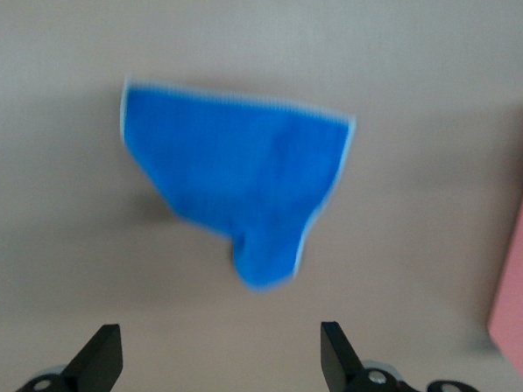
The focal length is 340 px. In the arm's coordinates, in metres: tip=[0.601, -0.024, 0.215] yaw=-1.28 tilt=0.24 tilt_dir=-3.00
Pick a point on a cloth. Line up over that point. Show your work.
Cloth: pixel (234, 182)
Where the gripper would land: (240, 189)
Offset right in the image ≈ -0.007 m
Offset up in the image ≈ 0.009 m
Image right, in the arm's axes = (cos(yaw), sin(yaw)) = (cos(-1.28), sin(-1.28)) = (0.287, -0.958)
Image up, in the arm's axes = (-sin(yaw), cos(yaw)) = (0.958, 0.287)
Move = offset right × image right + offset up × image up = -0.007 × (0.287, -0.958) + 0.009 × (0.958, 0.287) = (0.007, 0.009) m
Goal = tip + move = (0.601, -0.024) + (0.007, 0.009) = (0.608, -0.015) m
Distance to move = √(0.007² + 0.009²) = 0.011 m
Lined up before moving (within 0.02 m)? 0.011 < 0.02, so yes
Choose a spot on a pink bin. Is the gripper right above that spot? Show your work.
Pink bin: pixel (509, 298)
Where the gripper would land: (240, 189)
Offset right in the image ≈ 0.315 m
Offset up in the image ≈ -0.130 m
Image right, in the arm's axes = (cos(yaw), sin(yaw)) = (cos(-1.28), sin(-1.28)) = (0.287, -0.958)
Image up, in the arm's axes = (-sin(yaw), cos(yaw)) = (0.958, 0.287)
Move = offset right × image right + offset up × image up = 0.315 × (0.287, -0.958) + (-0.130) × (0.958, 0.287) = (-0.034, -0.339) m
Goal = tip + move = (0.601, -0.024) + (-0.034, -0.339) = (0.567, -0.363) m
Distance to move = √((-0.034)² + (-0.339)²) = 0.341 m
Lined up (within 0.02 m)? 0.341 ≥ 0.02, so no
